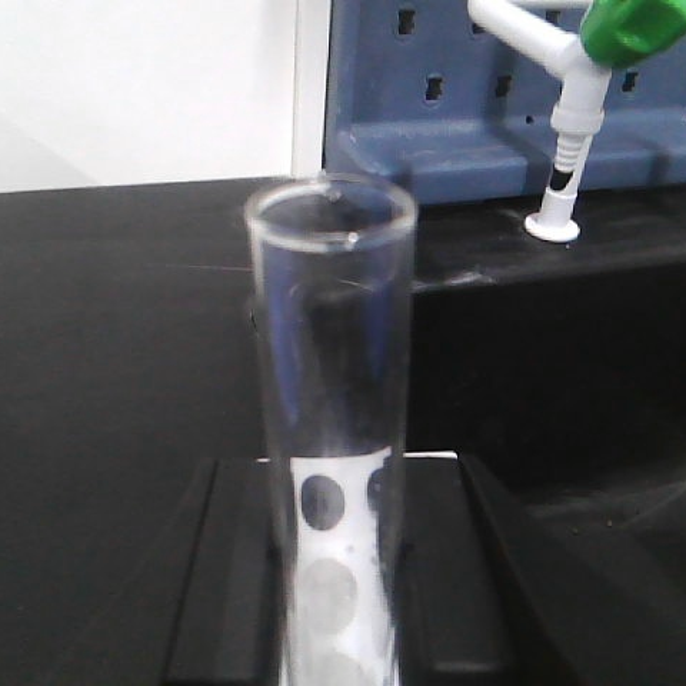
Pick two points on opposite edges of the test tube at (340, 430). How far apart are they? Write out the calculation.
Real size ≈ 1.8 cm
Opposite edges: (266, 430), (403, 430)
Apparent size = 403 - 266 = 137 px
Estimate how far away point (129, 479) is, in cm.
35.9
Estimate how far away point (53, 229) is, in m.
0.573
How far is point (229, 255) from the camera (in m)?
0.552
